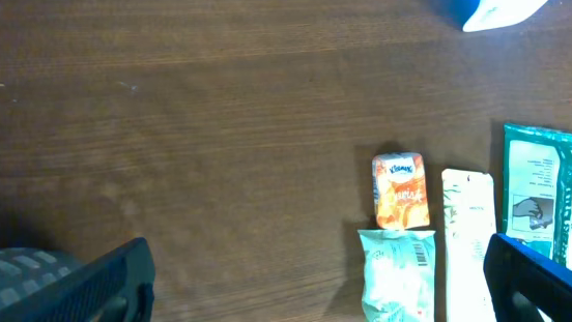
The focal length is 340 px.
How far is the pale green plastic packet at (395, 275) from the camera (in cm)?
35.0
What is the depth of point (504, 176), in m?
0.386
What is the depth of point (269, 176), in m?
0.362
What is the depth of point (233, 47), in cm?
37.2
